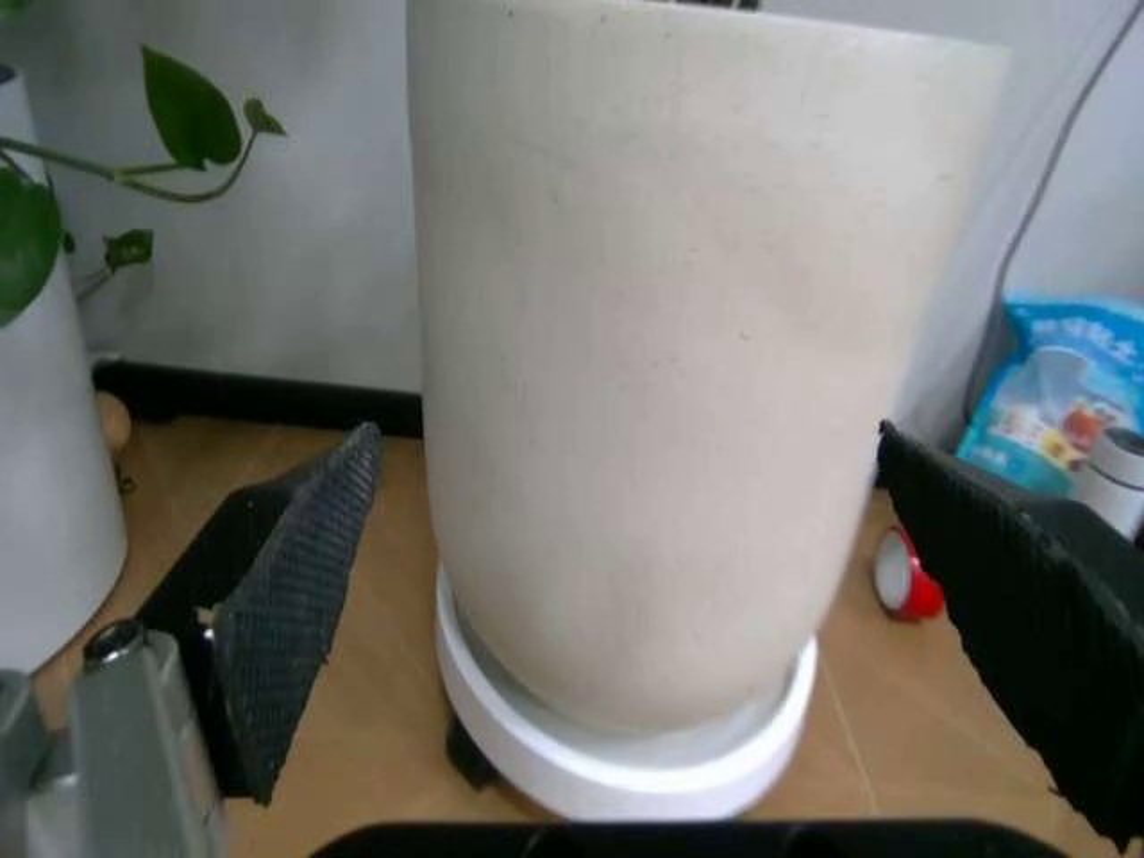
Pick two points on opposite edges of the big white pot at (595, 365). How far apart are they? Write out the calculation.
Real size ≈ 32.6 cm
Opposite edges: (424, 365), (907, 365)
Size in pixels = 907 - 424 = 483 px
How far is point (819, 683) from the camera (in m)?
0.668
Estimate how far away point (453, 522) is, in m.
0.452
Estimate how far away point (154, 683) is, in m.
0.063
